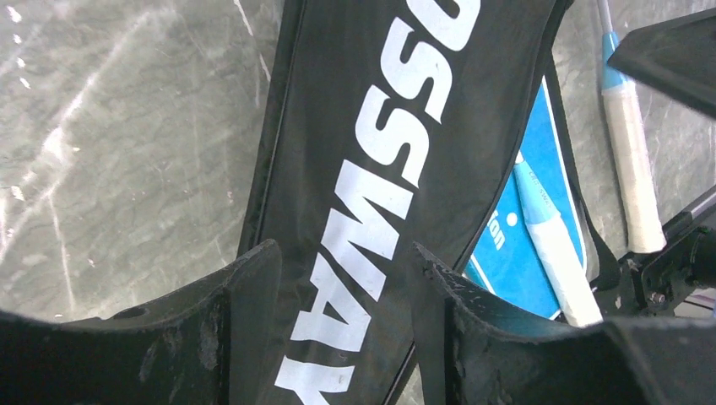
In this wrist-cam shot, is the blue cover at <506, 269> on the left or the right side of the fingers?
right
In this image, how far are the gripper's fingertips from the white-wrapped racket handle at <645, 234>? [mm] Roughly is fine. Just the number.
337
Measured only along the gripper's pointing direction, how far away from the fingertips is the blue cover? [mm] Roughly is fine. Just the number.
57
